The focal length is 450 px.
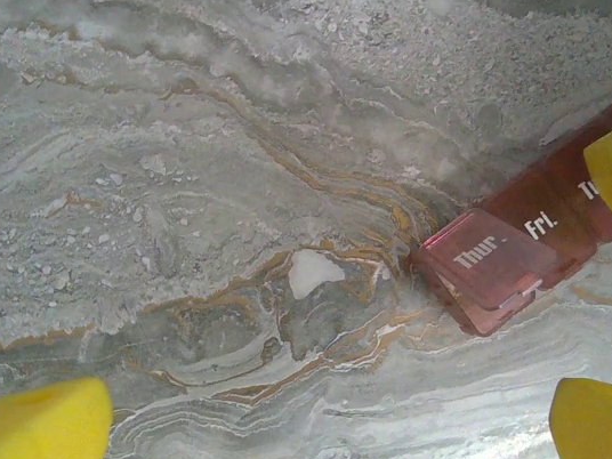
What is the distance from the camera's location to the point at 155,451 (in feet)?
0.56

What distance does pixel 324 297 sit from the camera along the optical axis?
17.6cm

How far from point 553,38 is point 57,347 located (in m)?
0.24

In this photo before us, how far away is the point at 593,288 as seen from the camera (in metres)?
0.18

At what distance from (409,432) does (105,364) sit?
120 millimetres

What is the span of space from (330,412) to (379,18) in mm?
162

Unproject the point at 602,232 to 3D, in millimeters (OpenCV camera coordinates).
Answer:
(107, 1, 156)

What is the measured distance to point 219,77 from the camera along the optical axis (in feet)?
0.61

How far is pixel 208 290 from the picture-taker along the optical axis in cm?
17.6

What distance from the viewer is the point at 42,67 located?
0.606ft

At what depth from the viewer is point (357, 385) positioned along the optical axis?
17.2 cm

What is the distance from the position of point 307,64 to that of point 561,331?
150 mm

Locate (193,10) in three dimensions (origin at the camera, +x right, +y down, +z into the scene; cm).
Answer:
(-4.7, -9.1, 18.8)

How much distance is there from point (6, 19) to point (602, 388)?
0.774 ft

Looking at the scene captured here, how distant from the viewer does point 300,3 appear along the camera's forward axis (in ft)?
0.62

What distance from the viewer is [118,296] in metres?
0.18

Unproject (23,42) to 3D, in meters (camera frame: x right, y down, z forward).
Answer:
(-0.115, -0.076, 0.186)

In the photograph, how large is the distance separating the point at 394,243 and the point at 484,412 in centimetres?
7.5
